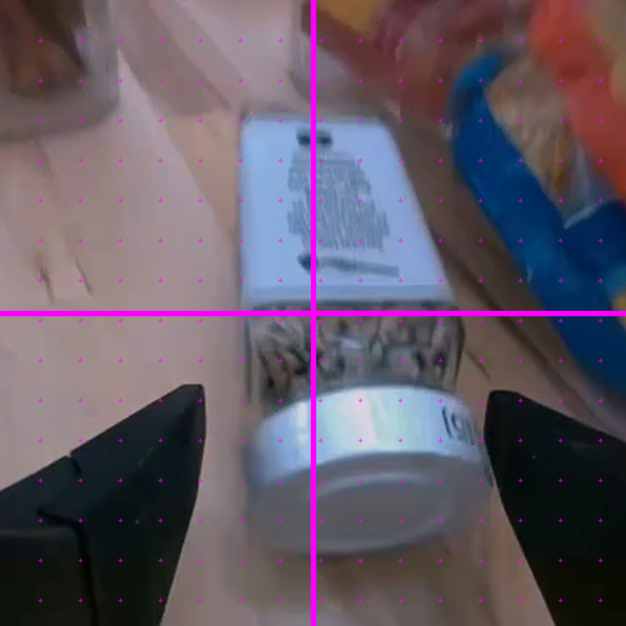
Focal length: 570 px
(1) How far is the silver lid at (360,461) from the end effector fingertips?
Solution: 2.1 cm
